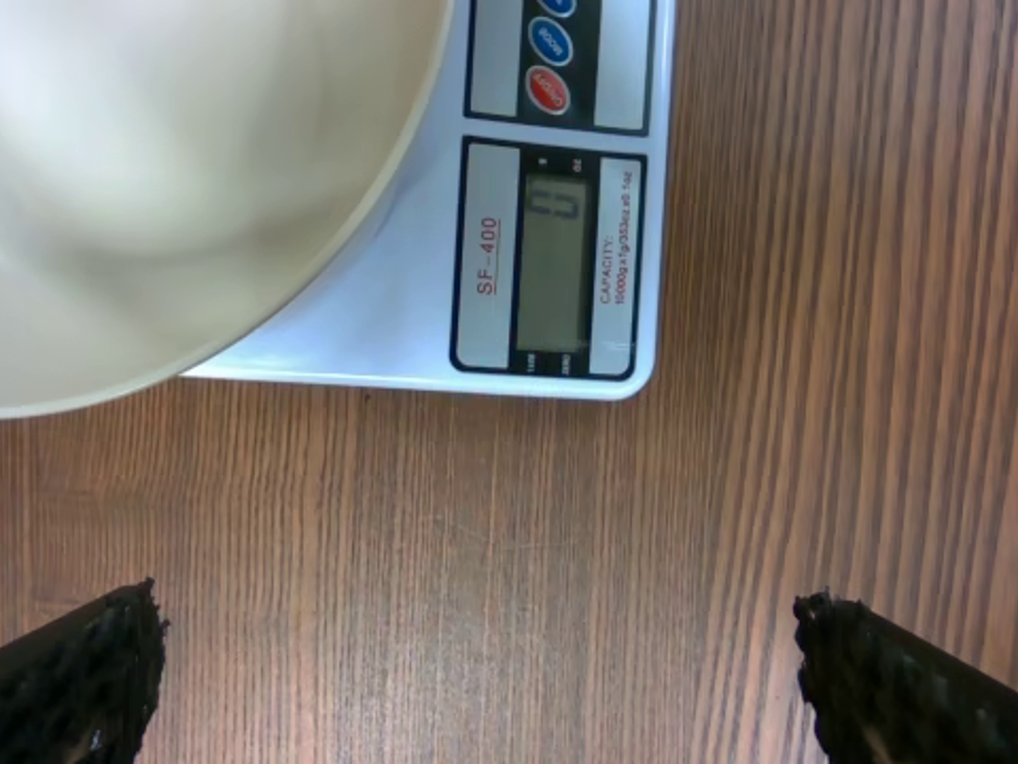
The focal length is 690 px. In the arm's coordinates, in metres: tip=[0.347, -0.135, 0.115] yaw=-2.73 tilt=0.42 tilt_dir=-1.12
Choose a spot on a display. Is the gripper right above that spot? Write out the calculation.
Display: at (550, 321)
Where the gripper would land: (502, 476)
Offset right in the picture: about 0.014 m
Offset up in the picture: about 0.049 m
Picture right, in the arm's axes = (cos(yaw), sin(yaw)) = (cos(-2.73), sin(-2.73)) = (-0.916, -0.400)
Picture up, in the arm's axes = (-sin(yaw), cos(yaw)) = (0.400, -0.916)
Move = offset right * picture right + offset up * picture up = 0.014 * (-0.916, -0.400) + 0.049 * (0.400, -0.916) = (0.007, -0.050) m
Target = tip + move = (0.347, -0.135) + (0.007, -0.050) = (0.354, -0.185) m
Length of the move = sqrt(0.007^2 + (-0.050)^2) = 0.050 m
Lined up (within 0.02 m)? 0.050 >= 0.02, so no
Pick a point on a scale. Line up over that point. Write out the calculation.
Scale: at (488, 289)
Where the gripper would land: (502, 476)
Offset right in the picture: about -0.004 m
Offset up in the picture: about 0.058 m
Picture right, in the arm's axes = (cos(yaw), sin(yaw)) = (cos(-2.73), sin(-2.73)) = (-0.916, -0.400)
Picture up, in the arm's axes = (-sin(yaw), cos(yaw)) = (0.400, -0.916)
Move = offset right * picture right + offset up * picture up = -0.004 * (-0.916, -0.400) + 0.058 * (0.400, -0.916) = (0.027, -0.052) m
Target = tip + move = (0.347, -0.135) + (0.027, -0.052) = (0.374, -0.187) m
Length of the move = sqrt(0.027^2 + (-0.052)^2) = 0.059 m
Lined up before moving (within 0.02 m)? 0.059 >= 0.02, so no
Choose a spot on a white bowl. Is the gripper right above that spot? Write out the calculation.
White bowl: at (107, 162)
Where the gripper would land: (502, 476)
Offset right in the picture: about -0.104 m
Offset up in the picture: about 0.088 m
Picture right, in the arm's axes = (cos(yaw), sin(yaw)) = (cos(-2.73), sin(-2.73)) = (-0.916, -0.400)
Picture up, in the arm's axes = (-sin(yaw), cos(yaw)) = (0.400, -0.916)
Move = offset right * picture right + offset up * picture up = -0.104 * (-0.916, -0.400) + 0.088 * (0.400, -0.916) = (0.130, -0.039) m
Target = tip + move = (0.347, -0.135) + (0.130, -0.039) = (0.477, -0.174) m
Length of the move = sqrt(0.130^2 + (-0.039)^2) = 0.136 m
Lined up (within 0.02 m)? 0.136 >= 0.02, so no
